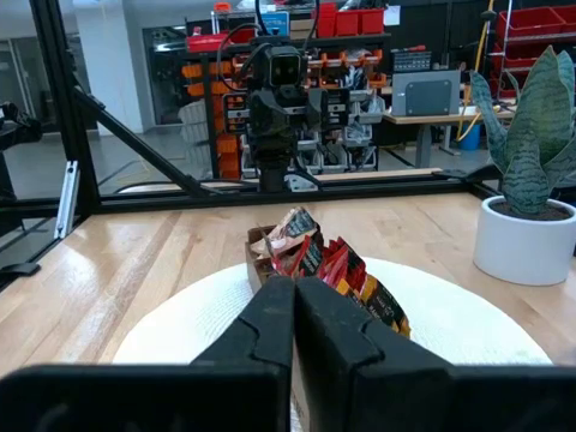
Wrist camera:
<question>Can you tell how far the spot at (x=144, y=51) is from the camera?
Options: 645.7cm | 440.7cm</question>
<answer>440.7cm</answer>
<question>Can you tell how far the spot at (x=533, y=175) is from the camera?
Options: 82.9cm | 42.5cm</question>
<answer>42.5cm</answer>
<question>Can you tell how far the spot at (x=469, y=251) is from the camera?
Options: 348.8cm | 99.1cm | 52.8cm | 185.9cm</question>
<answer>52.8cm</answer>
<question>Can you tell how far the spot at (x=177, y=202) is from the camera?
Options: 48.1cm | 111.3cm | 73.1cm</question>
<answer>73.1cm</answer>
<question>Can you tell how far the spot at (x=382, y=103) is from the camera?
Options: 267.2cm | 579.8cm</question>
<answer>267.2cm</answer>
